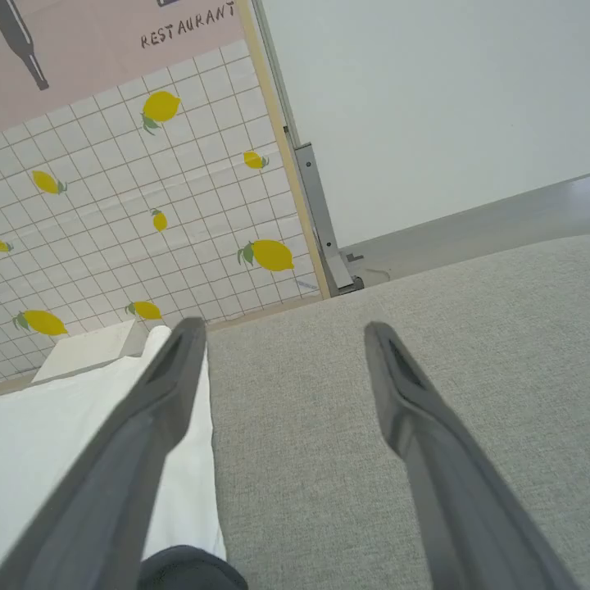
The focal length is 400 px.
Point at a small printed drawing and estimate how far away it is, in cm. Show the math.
Position in the image: (272, 255)
Endpoints: (238, 255), (292, 255)
Apparent size = 292 − 238 = 54 px
Actual size ≈ 12.3 cm
Depth = focal length × actual size ÷ apparent size = 400 × 12.3 ÷ 54 = 91.1 cm
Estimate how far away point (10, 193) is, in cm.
83.7
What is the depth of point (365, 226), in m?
1.087
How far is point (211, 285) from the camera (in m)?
0.962
